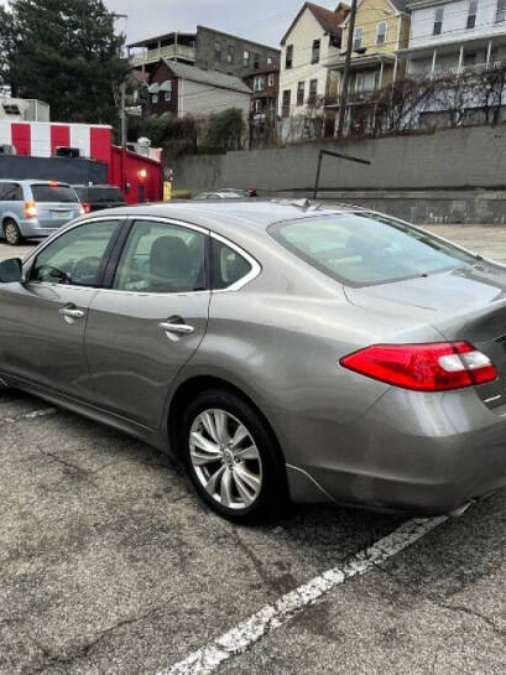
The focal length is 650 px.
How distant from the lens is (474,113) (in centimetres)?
2851

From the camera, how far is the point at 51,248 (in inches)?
167

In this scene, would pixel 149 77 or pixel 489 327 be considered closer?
pixel 489 327

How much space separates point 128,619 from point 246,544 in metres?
0.70

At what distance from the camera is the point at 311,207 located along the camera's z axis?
12.4ft

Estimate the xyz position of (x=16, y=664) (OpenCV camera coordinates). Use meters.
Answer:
(-0.83, 1.15, 2.20)

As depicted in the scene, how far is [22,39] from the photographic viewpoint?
4924 cm

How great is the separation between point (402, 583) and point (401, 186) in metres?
28.1

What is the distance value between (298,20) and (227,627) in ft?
177

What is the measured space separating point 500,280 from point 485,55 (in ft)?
139

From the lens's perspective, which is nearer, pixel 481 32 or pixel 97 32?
pixel 481 32

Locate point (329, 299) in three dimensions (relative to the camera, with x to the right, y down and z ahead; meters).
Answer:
(0.32, -0.16, 2.74)

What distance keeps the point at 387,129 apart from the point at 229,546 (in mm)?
30328

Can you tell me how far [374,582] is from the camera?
8.71 feet

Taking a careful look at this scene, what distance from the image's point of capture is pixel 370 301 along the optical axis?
270 cm

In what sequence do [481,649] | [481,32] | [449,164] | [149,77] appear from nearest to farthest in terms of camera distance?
1. [481,649]
2. [449,164]
3. [481,32]
4. [149,77]

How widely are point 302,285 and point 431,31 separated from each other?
44.9m

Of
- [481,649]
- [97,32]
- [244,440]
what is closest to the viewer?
[481,649]

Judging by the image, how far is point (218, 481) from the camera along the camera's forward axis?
3.10m

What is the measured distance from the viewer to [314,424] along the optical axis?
2.59m

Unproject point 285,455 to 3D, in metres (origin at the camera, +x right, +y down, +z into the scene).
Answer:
(0.13, 0.50, 2.72)

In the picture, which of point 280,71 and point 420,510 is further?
point 280,71

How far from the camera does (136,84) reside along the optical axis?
55802 millimetres
